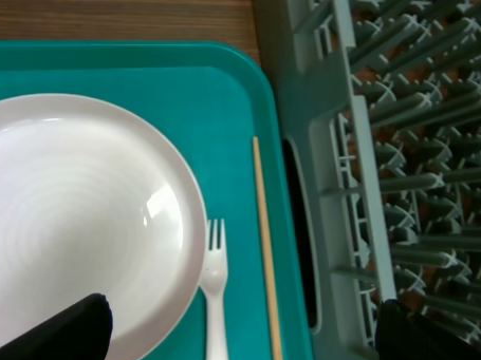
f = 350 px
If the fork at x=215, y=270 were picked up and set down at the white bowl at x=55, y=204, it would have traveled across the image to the left.
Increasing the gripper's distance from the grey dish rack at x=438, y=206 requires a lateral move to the left.
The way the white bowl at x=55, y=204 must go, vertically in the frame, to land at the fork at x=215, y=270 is down.
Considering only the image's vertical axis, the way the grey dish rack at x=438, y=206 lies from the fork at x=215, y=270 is up.
